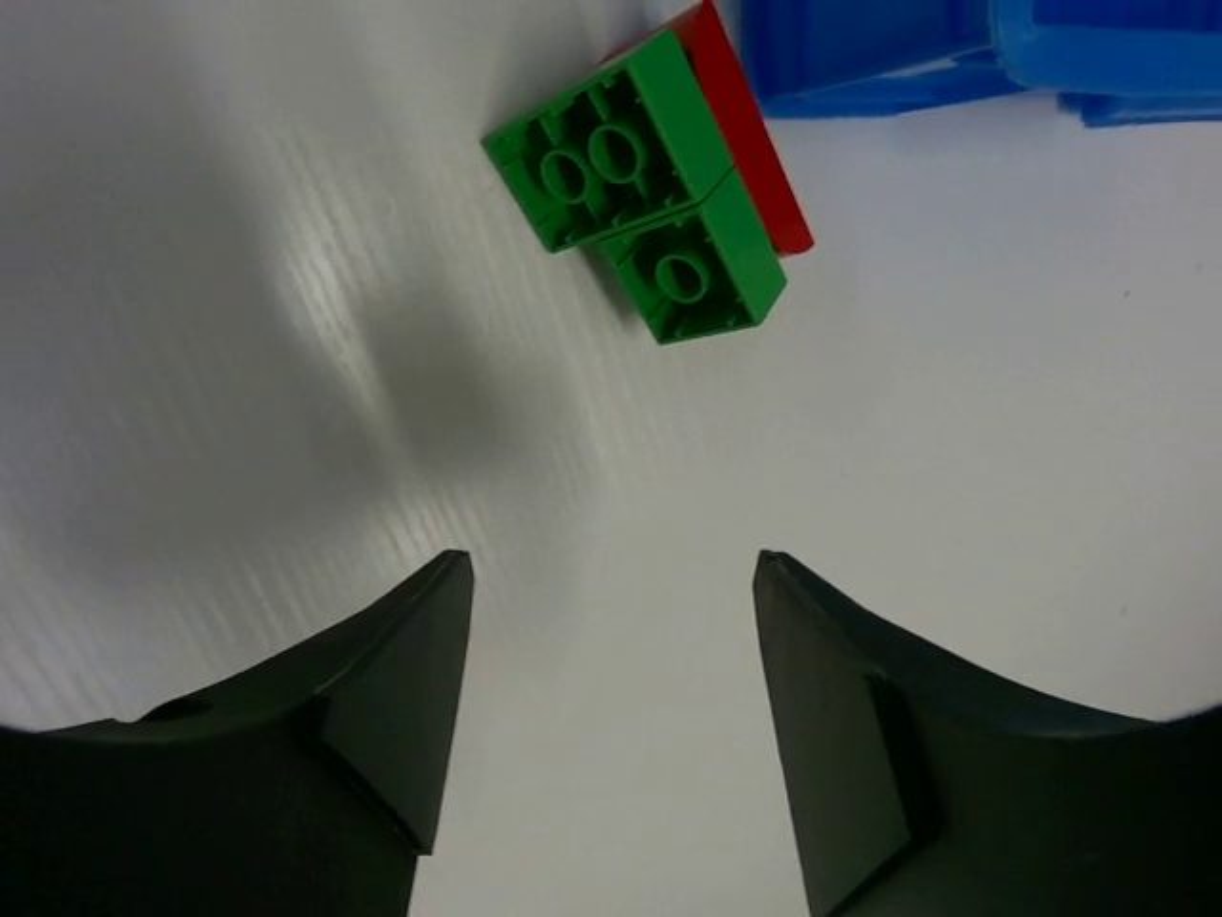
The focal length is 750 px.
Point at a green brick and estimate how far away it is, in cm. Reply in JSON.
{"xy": [621, 151], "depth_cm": 16.8}
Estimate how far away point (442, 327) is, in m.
0.183
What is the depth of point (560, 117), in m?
0.168
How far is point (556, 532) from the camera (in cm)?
21.1
